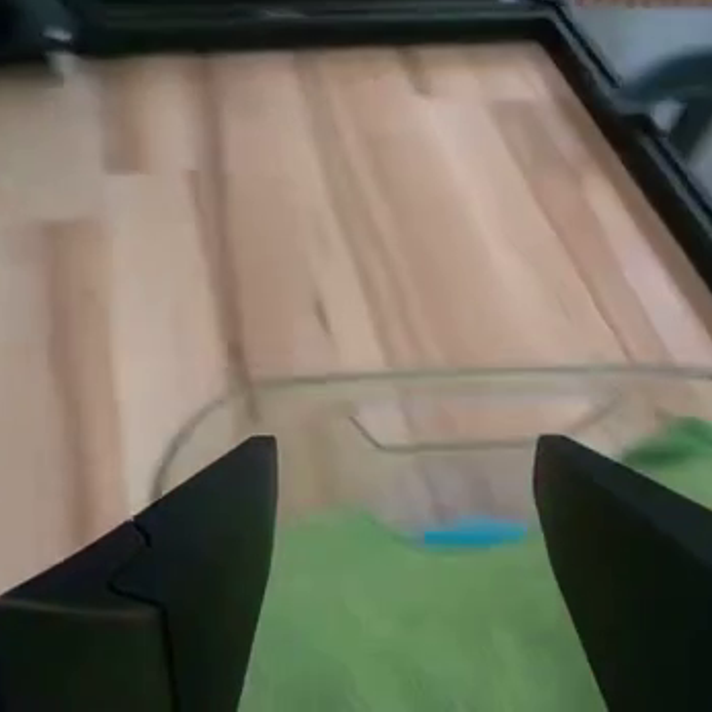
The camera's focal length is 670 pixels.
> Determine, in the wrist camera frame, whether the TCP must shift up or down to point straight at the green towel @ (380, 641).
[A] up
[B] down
B
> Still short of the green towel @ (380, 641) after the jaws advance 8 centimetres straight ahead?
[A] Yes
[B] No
B
